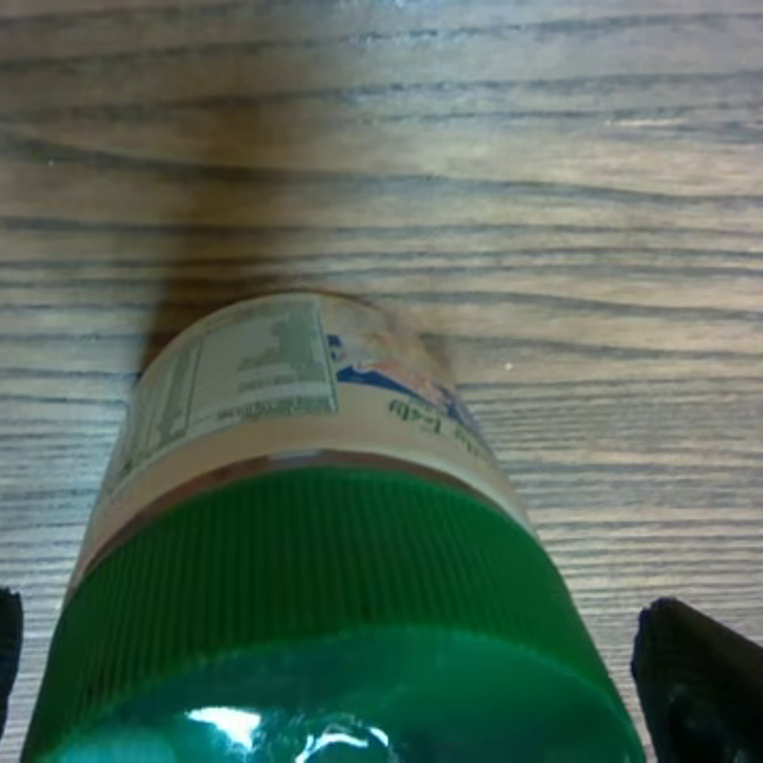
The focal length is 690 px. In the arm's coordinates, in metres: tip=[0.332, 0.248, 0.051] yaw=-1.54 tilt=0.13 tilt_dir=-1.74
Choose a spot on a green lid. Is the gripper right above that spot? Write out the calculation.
Green lid: pixel (327, 639)
Spot straight below the gripper: (297, 429)
Error right in the picture ≈ -0.003 m
Error up in the picture ≈ 0.024 m, ignoring height (the point only appears below the landing spot because of the viewpoint)
Picture right, in the arm's axes = (cos(yaw), sin(yaw)) = (cos(-1.54), sin(-1.54)) = (0.031, -1.000)
Picture up, in the arm's axes = (-sin(yaw), cos(yaw)) = (1.000, 0.031)
Move = error right * picture right + error up * picture up = -0.003 * (0.031, -1.000) + 0.024 * (1.000, 0.031) = (0.024, 0.004) m
Goal = tip + move = (0.332, 0.248) + (0.024, 0.004) = (0.356, 0.252) m
Length of the move = sqrt(0.024^2 + 0.004^2) = 0.024 m
Lined up (within 0.02 m)? 0.024 >= 0.02, so no
